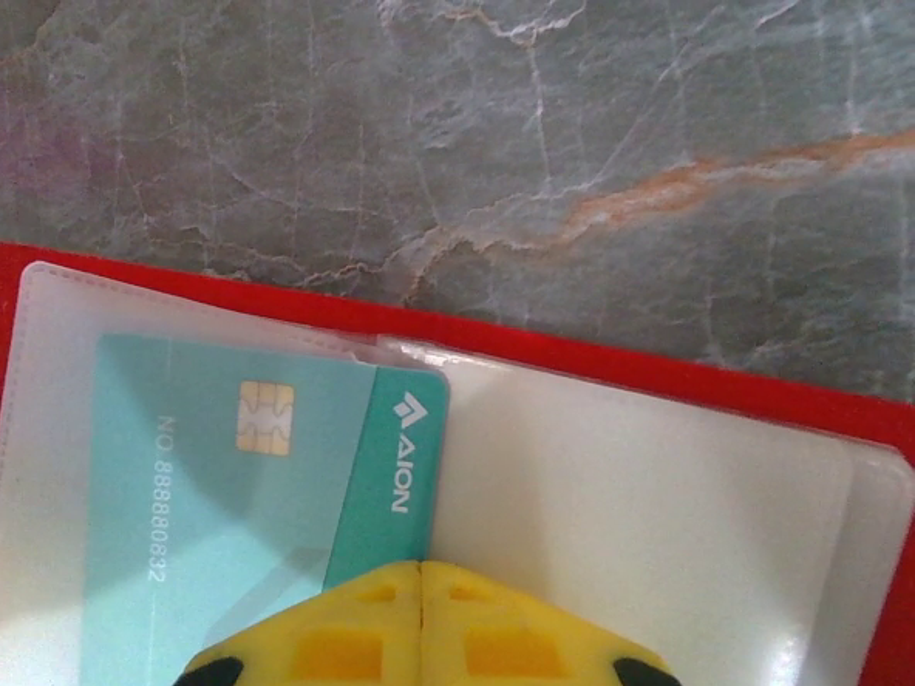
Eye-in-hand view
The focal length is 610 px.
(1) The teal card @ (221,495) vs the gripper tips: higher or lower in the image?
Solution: higher
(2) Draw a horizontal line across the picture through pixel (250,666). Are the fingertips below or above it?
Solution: above
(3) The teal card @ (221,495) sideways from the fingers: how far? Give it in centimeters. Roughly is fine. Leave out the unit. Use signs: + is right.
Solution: -3
